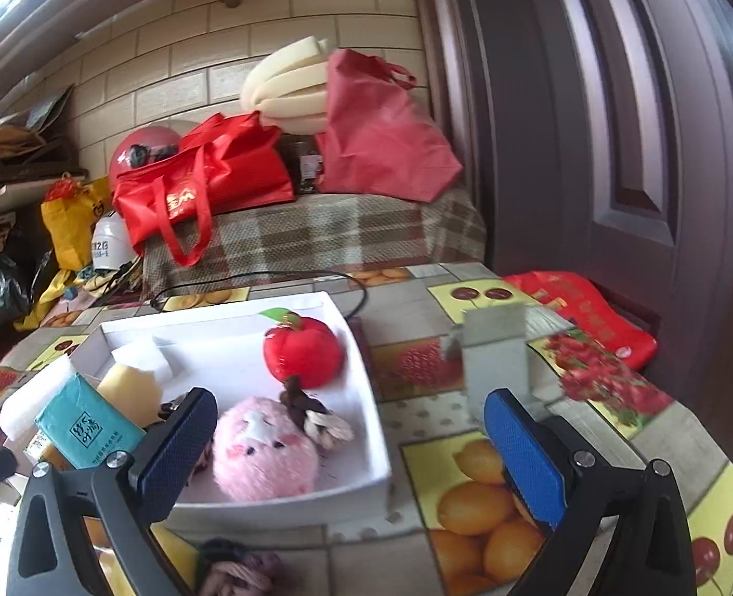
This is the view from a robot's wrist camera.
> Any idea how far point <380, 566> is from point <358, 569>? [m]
0.012 meters
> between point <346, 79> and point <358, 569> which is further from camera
point <346, 79>
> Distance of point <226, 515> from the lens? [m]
0.122 meters
